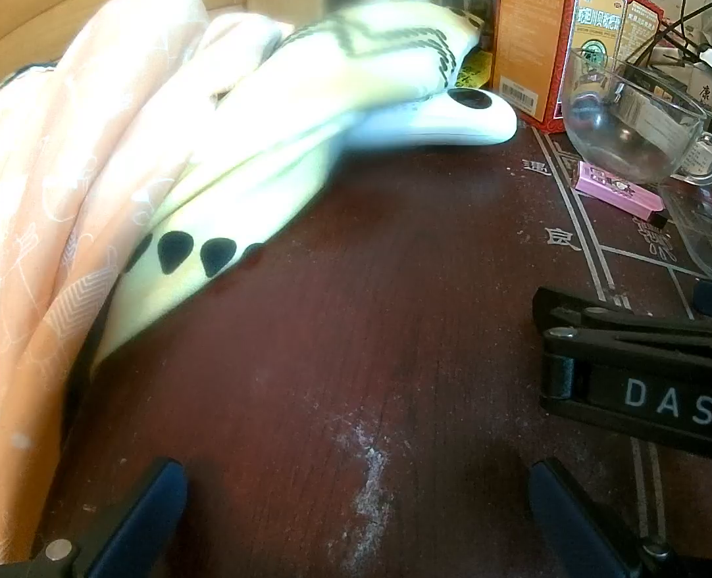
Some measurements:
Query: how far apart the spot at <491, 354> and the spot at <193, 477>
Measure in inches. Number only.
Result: 4.2
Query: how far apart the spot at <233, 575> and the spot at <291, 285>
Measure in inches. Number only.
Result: 4.2
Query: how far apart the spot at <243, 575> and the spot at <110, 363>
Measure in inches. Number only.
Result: 3.8
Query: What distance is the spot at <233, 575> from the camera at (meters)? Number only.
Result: 0.087
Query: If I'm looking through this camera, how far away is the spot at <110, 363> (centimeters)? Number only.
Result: 13.7
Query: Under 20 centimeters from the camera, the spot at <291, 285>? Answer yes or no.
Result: yes
